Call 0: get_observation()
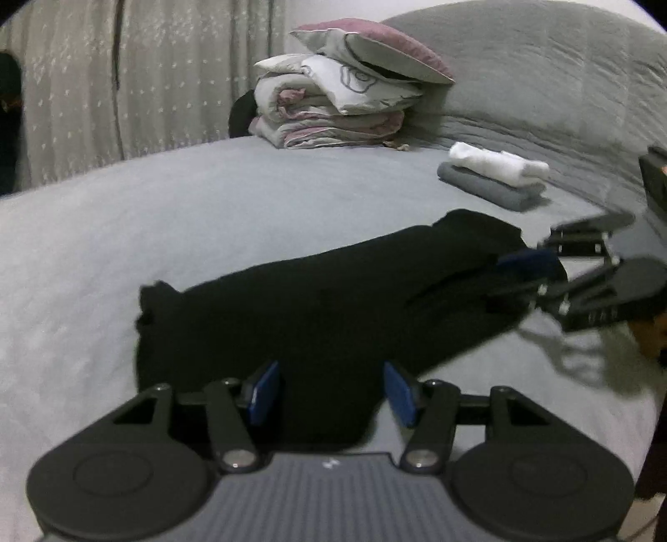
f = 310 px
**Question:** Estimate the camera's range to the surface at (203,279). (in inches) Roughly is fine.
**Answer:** 10

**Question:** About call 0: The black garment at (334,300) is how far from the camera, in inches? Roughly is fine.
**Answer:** 8

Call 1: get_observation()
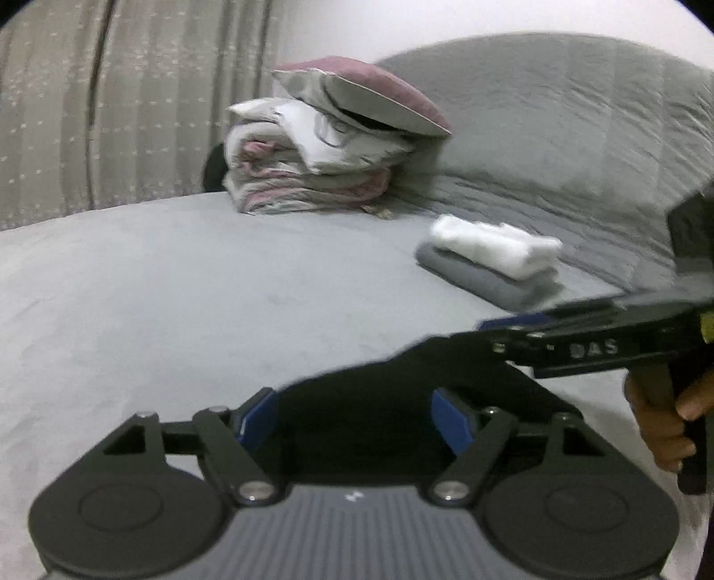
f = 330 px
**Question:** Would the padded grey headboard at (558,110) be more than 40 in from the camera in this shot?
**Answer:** no

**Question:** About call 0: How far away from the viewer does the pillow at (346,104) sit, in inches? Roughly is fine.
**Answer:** 32

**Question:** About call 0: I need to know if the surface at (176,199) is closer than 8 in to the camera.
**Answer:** no

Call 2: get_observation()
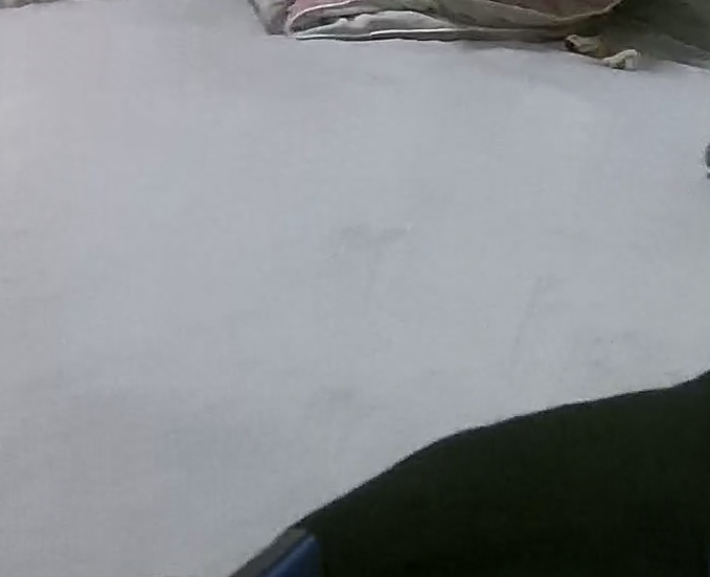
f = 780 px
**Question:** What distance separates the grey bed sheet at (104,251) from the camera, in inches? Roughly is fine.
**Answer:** 13

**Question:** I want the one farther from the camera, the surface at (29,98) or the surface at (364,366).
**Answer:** surface at (29,98)

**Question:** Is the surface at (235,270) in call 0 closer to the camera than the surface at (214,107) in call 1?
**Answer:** yes

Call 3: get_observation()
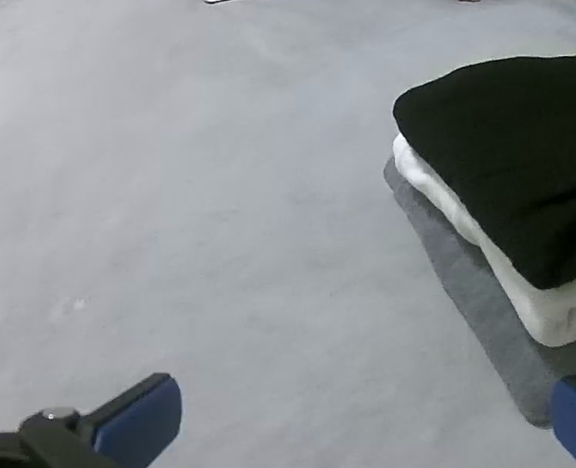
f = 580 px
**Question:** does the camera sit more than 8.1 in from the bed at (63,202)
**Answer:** yes

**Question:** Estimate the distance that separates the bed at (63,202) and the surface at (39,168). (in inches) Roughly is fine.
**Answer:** 3

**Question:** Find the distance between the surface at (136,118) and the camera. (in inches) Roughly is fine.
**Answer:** 21

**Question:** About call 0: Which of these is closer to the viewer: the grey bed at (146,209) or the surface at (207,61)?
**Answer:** grey bed at (146,209)

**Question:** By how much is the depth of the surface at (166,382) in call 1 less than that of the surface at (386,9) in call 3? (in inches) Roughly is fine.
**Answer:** 16

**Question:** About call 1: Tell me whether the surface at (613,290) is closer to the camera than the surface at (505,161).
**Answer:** yes

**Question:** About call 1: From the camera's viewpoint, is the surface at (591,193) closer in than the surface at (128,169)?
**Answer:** yes

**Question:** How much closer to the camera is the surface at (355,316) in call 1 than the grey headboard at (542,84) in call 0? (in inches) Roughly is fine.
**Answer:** 8

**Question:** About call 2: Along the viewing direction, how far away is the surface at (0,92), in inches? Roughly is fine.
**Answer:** 24

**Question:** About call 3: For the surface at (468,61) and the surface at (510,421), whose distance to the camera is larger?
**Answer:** surface at (468,61)

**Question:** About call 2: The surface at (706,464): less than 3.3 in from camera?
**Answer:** no

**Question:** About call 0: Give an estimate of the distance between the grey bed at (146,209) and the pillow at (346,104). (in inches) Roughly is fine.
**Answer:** 27

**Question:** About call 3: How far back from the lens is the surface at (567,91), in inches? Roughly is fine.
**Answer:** 11

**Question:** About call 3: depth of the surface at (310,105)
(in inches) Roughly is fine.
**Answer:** 19

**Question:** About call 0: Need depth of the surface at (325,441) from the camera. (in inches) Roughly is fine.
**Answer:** 5

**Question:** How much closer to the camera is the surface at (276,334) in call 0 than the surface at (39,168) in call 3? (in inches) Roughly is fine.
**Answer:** 12

